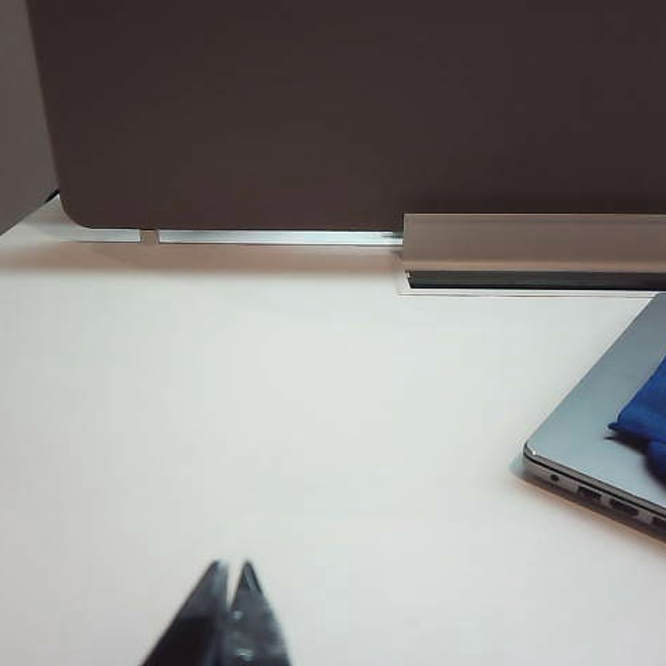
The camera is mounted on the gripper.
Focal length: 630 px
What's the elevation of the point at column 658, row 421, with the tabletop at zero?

Approximately 3.5 cm

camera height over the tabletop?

Approximately 26.6 cm

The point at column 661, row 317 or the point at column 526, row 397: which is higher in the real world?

The point at column 661, row 317

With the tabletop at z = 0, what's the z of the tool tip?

Approximately 18.9 cm

